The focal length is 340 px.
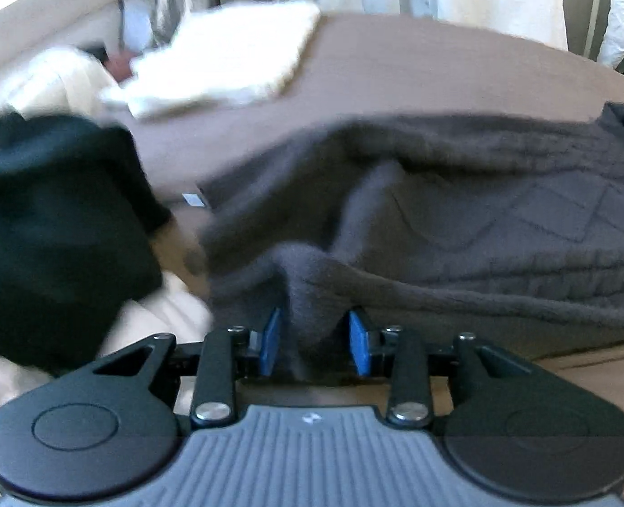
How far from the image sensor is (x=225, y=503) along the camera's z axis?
0.043 metres

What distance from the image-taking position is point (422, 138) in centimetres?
24.0

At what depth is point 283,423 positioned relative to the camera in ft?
0.207

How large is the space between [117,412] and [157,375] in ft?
0.063

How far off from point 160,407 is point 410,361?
6.4 cm

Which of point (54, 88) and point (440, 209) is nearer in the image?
point (440, 209)

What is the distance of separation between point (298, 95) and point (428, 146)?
24.2 cm

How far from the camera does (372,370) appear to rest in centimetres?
10.0

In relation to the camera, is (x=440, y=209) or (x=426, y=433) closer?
(x=426, y=433)

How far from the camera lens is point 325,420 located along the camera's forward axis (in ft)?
0.210

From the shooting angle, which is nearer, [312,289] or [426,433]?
[426,433]

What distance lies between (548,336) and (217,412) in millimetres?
178

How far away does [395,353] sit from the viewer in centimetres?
9.6

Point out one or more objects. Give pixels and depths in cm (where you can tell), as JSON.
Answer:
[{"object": "black garment", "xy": [35, 237]}, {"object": "folded white garment", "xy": [224, 61], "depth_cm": 46.8}, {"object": "dark grey cable-knit sweater", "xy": [486, 227]}, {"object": "brown bed sheet", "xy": [418, 69]}]

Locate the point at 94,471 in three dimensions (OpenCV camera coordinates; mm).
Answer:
(-40, 40, 43)

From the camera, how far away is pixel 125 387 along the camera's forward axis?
68 mm

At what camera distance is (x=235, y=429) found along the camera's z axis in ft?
0.198

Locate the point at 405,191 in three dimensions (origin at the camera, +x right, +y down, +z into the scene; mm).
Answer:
(65, -43, 229)
